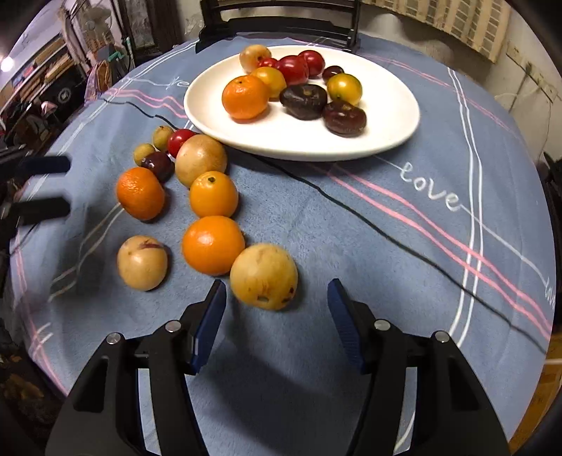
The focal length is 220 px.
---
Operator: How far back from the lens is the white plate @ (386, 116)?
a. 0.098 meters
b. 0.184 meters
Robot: b
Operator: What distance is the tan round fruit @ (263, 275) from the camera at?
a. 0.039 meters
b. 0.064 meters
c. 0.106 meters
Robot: c
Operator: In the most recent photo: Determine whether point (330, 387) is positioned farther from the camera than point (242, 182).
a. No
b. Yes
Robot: a
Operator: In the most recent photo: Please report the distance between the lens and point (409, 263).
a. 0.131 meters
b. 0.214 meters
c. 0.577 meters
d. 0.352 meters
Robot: a
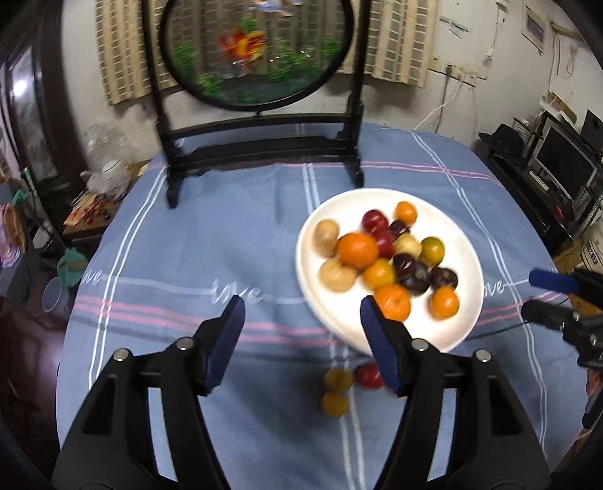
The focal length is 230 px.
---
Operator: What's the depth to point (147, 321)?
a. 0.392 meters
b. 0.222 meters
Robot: b
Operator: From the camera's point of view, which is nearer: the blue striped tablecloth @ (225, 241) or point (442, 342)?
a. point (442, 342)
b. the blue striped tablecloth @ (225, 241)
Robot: a
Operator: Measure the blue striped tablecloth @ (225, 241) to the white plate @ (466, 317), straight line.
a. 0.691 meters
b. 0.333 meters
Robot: b
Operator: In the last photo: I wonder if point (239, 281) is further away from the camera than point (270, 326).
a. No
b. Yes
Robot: b
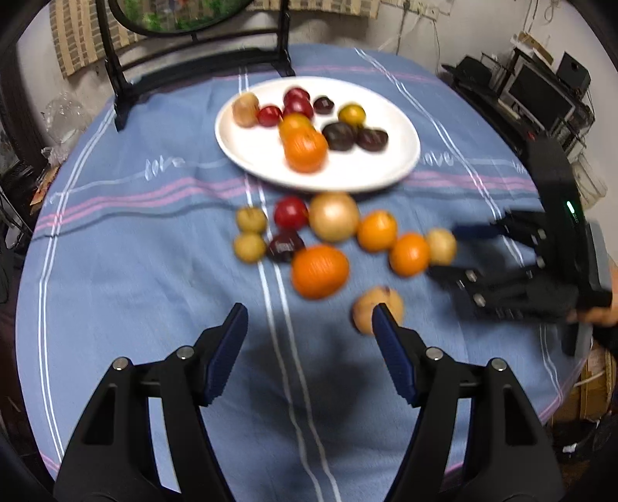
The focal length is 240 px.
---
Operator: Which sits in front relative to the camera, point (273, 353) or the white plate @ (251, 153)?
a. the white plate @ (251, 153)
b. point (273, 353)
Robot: b
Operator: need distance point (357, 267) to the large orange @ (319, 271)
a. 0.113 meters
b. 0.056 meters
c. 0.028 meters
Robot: b
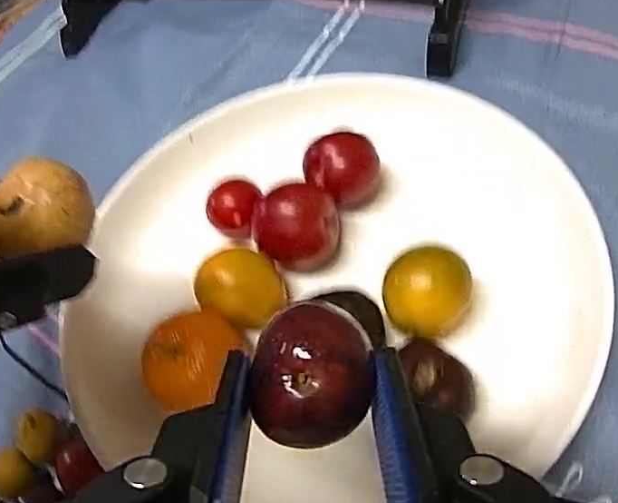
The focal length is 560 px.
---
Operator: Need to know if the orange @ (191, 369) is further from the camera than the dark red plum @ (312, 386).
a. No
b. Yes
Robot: b
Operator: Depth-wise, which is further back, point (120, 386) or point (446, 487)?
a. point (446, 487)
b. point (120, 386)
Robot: b
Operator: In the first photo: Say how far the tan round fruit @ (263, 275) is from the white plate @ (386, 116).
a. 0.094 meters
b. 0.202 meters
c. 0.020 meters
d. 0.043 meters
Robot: b
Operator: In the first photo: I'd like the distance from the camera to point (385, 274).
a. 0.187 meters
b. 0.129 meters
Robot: b
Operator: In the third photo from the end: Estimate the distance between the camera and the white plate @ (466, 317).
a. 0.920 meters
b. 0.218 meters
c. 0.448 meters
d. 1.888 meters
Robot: b
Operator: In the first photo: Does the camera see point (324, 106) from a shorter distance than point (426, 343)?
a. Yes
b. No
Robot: b
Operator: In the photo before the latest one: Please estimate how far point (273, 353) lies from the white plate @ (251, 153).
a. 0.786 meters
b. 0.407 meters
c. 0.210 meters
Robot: c
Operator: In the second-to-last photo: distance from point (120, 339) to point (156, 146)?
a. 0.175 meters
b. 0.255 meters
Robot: b
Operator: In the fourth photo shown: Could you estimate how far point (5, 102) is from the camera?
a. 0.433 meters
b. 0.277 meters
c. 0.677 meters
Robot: a
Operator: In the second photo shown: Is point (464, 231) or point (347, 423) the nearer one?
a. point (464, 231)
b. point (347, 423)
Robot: b
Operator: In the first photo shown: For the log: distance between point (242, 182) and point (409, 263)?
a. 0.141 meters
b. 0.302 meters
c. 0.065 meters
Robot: a
